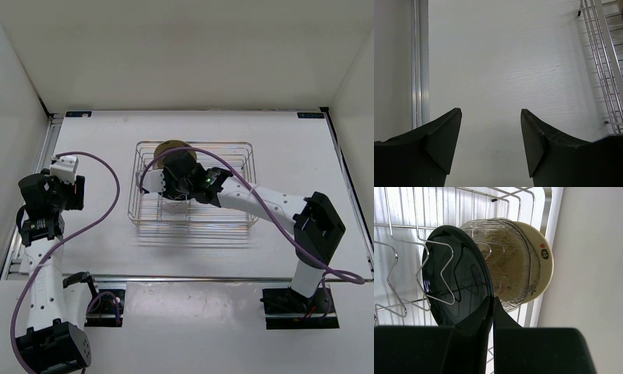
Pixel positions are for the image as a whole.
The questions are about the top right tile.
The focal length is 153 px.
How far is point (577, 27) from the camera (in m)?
0.328
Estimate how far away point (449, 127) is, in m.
0.116
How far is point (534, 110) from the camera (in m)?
0.315
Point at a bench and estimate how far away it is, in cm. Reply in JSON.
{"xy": [502, 58], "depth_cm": 35.1}
